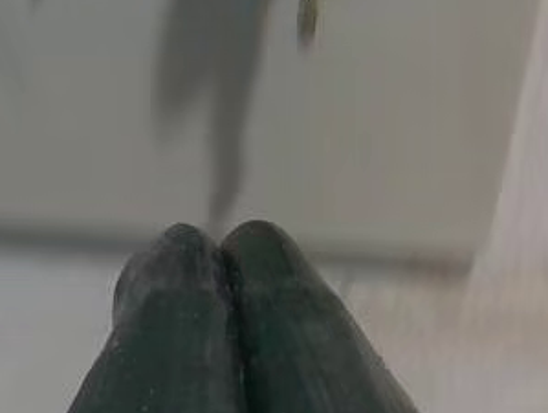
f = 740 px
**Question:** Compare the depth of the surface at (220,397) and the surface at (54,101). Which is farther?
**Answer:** the surface at (54,101)

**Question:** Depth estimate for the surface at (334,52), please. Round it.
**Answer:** 0.20 meters

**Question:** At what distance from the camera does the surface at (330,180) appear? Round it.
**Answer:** 0.22 meters

